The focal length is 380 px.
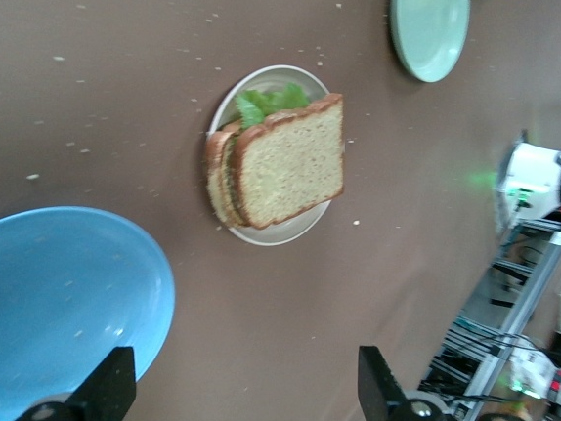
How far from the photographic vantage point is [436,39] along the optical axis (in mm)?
597

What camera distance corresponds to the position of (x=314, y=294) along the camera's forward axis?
547 millimetres

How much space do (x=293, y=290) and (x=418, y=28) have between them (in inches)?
16.86

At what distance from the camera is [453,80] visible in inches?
26.78

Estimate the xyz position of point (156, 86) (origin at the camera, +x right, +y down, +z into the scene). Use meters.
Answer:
(-0.112, -0.112, 0.338)

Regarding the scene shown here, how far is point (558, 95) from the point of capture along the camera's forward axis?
1093mm

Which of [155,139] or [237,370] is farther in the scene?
[237,370]

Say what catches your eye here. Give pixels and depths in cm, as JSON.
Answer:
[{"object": "beige plate", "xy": [293, 230], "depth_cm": 47.0}, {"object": "sandwich", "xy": [282, 163], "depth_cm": 36.9}]

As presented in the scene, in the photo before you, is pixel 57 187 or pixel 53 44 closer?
pixel 53 44

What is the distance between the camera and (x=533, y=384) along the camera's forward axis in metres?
1.408

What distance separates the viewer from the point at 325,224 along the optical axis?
20.93 inches

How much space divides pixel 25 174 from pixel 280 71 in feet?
0.845

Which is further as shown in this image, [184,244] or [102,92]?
[184,244]

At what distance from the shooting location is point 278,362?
20.72 inches

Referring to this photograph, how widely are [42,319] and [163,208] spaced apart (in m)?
0.139

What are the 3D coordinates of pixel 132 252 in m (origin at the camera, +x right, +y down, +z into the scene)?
(-0.135, 0.038, 0.340)

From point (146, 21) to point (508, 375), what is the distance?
1680 millimetres

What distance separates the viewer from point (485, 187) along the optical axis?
0.877 metres
